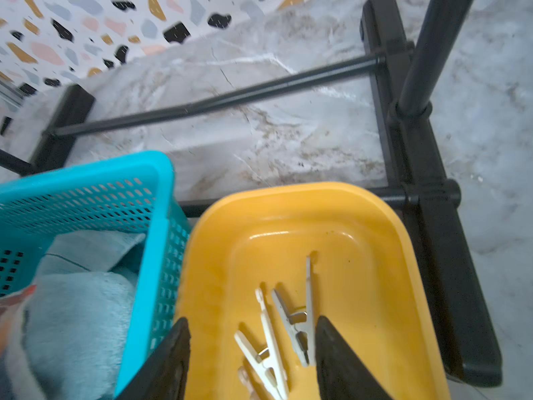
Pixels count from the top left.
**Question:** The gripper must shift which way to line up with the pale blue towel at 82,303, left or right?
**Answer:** left

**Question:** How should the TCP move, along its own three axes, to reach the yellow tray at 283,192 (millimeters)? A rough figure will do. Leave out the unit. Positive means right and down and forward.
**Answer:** (24, -12, 104)

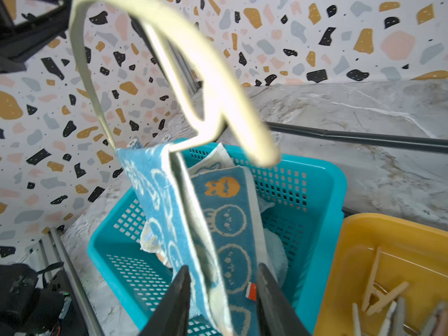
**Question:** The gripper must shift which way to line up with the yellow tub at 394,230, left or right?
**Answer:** right

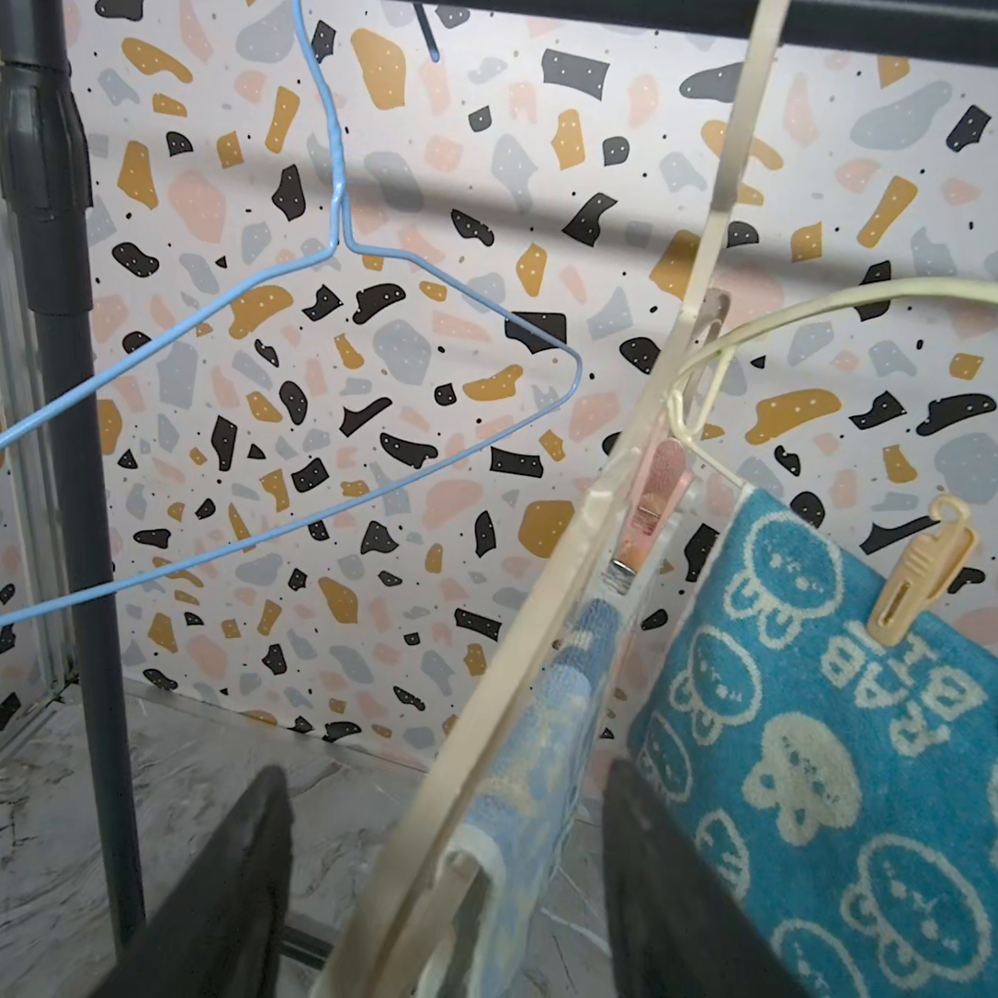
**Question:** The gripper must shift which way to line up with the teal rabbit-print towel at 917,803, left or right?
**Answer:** right

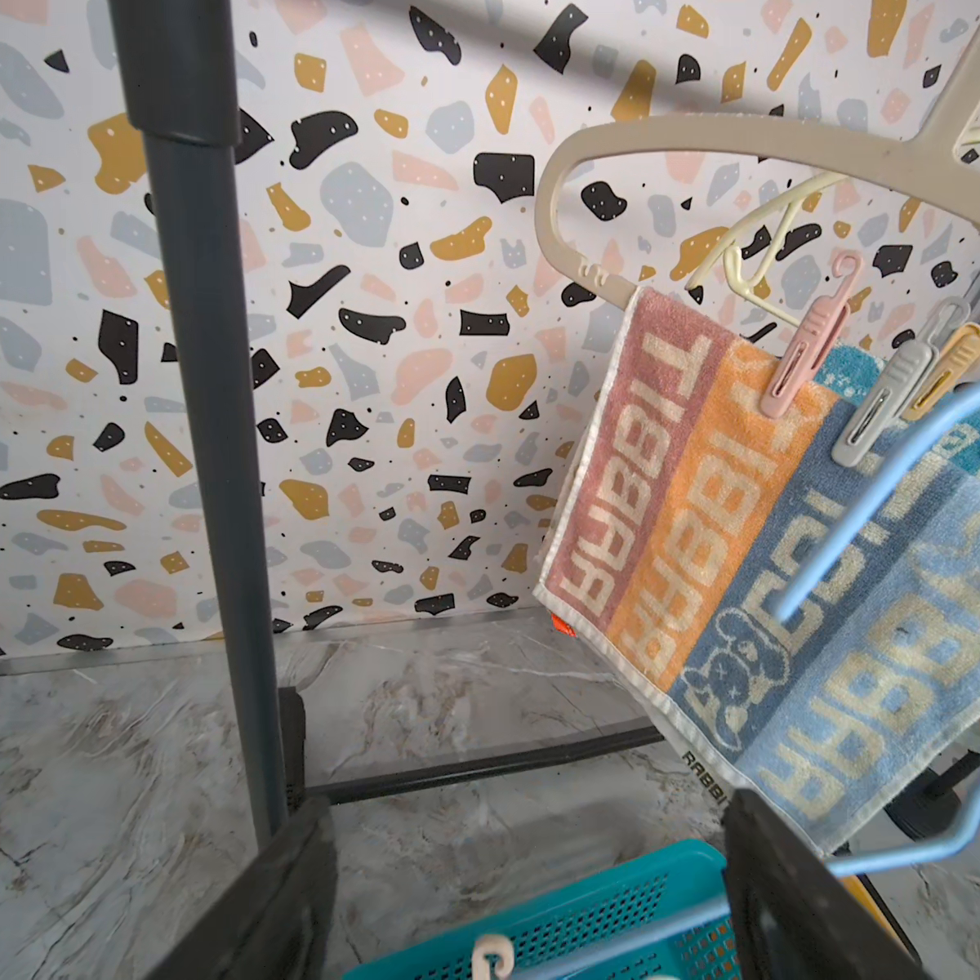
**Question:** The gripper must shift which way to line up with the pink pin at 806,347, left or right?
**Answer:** right

